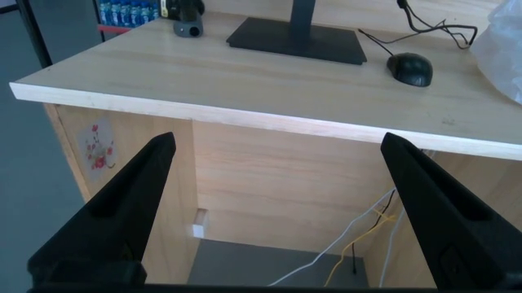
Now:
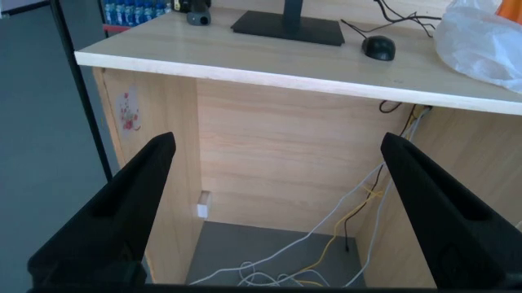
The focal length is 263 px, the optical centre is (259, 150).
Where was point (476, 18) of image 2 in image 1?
out of view
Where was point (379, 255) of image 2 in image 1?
[391, 282]
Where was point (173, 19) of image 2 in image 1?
[160, 28]
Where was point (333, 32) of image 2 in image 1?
[352, 47]
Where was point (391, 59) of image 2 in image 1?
[428, 84]
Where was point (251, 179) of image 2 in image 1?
[252, 197]
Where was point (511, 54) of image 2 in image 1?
out of view
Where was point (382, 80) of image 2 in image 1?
[423, 122]
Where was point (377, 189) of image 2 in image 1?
[388, 212]
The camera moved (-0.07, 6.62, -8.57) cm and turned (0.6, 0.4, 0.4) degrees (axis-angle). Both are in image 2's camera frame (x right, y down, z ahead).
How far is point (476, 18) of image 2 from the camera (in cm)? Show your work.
In image 1: out of view, so can't triangulate
Depth: about 42.2 cm
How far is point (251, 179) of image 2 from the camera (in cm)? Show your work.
In image 1: (252, 197)
Lens distortion: small
Corrected for the turn = (252, 197) rotated by (-0.6, -0.4, -0.4) degrees = (250, 200)
Disparity in y = 200 - 179 = 21 px
Pixels from centre = 200 - 150 = 50 px
Depth = (focal length * move down - pixels from centre * move ahead) / disparity = (263 * 6.62 - 50 * (-8.57)) / 21 = (1741.06 - (-428.5)) / 21 = 2169.56 / 21 = 103.3 cm
